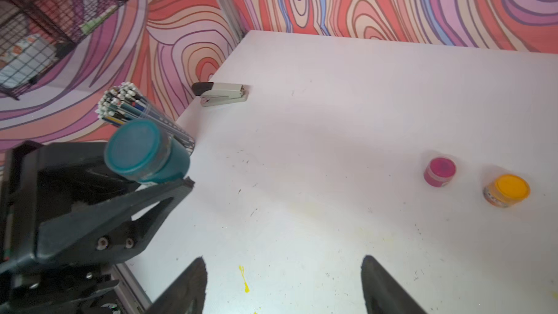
What is the separation between the fingertips and the small pink paint jar located at 439,172? Use centimeters.
30.4 cm
What is the separation between the fingertips and the small orange paint jar located at 506,191? Use centimeters.
33.0 cm
